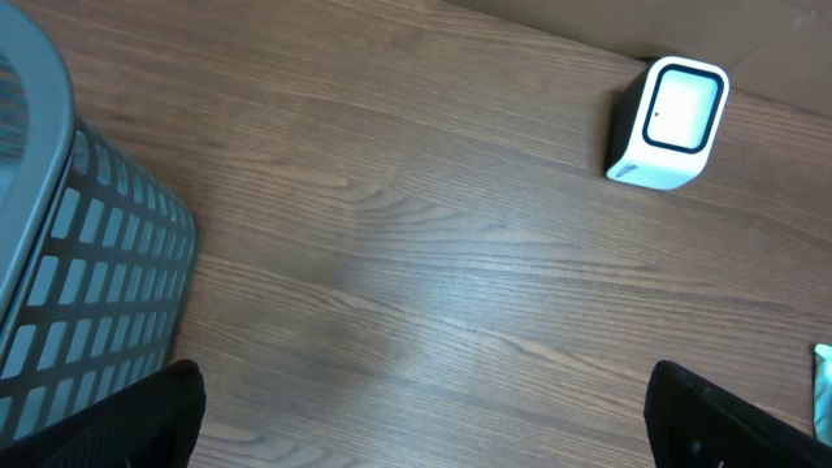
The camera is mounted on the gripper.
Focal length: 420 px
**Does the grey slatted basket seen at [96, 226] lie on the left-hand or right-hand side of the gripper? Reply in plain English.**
Easy: left.

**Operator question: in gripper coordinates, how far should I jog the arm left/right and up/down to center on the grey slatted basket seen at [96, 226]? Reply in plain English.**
Go 19.1 cm to the left and 3.3 cm down.

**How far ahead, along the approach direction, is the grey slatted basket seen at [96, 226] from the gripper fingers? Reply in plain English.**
That'd be 15.5 cm.

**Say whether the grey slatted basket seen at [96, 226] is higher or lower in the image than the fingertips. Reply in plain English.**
In the image, the grey slatted basket seen at [96, 226] appears higher than the fingertips.

